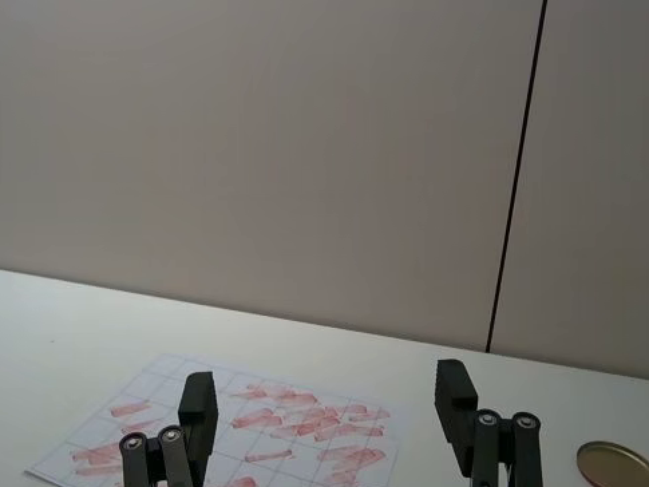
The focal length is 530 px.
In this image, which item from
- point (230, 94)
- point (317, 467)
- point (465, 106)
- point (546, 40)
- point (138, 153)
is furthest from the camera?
point (138, 153)

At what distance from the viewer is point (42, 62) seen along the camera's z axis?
64.3 cm

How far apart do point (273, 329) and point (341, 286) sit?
100 millimetres

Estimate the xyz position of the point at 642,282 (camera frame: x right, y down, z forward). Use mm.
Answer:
(335, 42, 559)

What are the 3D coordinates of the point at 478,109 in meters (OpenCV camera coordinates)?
(0.155, -0.136, 0.536)

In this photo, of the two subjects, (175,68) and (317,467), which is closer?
(317,467)

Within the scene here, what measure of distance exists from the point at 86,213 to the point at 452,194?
488 mm

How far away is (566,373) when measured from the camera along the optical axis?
59.3cm

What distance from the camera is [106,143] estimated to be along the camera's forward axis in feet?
2.184

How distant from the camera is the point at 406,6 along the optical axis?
0.517 meters

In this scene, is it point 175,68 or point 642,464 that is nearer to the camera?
point 642,464

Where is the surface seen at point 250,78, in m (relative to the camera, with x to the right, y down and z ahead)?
(-0.082, -0.184, 0.585)

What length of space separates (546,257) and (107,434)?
0.482m

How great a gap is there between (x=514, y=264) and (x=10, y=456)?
53.6 cm

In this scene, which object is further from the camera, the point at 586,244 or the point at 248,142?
the point at 248,142

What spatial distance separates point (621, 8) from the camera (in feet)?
1.551

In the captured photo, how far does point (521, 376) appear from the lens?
58.5cm

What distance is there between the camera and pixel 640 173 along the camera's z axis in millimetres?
520

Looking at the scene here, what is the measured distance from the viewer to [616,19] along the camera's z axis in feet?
1.565

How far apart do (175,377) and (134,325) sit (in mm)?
126

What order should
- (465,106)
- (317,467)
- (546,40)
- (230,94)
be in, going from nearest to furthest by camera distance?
(317,467) → (546,40) → (465,106) → (230,94)

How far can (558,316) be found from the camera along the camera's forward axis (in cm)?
59.8

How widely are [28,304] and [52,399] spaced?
0.216 metres
